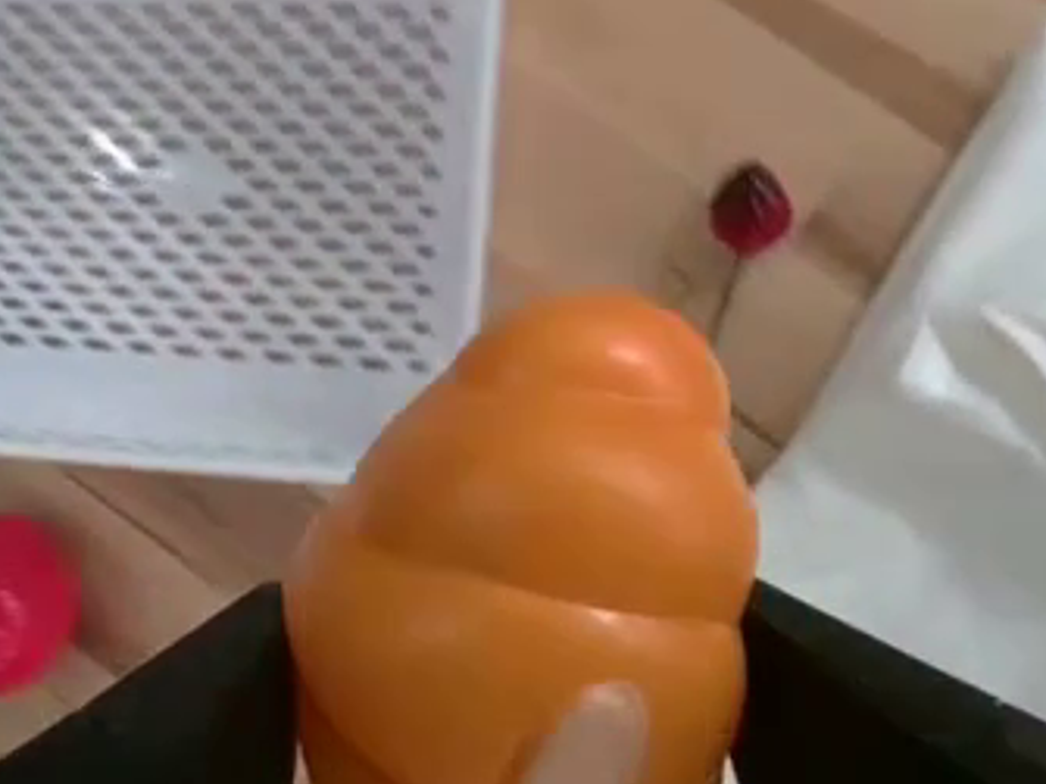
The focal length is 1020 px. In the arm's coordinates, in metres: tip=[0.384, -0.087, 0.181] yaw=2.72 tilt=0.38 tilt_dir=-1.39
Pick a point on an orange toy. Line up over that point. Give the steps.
Orange toy: at (526, 654)
Where the gripper would land: (523, 619)
Gap right in the picture ≈ 0.004 m
Gap up in the picture ≈ 0.004 m
Picture right, in the arm's axes = (cos(yaw), sin(yaw)) = (cos(2.72), sin(2.72)) = (-0.912, 0.409)
Picture up, in the arm's axes = (-sin(yaw), cos(yaw)) = (-0.409, -0.912)
Move = gap right × picture right + gap up × picture up = 0.004 × (-0.912, 0.409) + 0.004 × (-0.409, -0.912) = (-0.005, -0.002) m
Goal = tip + move = (0.384, -0.087) + (-0.005, -0.002) = (0.379, -0.089) m
Distance to move = √((-0.005)² + (-0.002)²) = 0.005 m
Lined up already (within 0.02 m)? 0.005 < 0.02, so yes
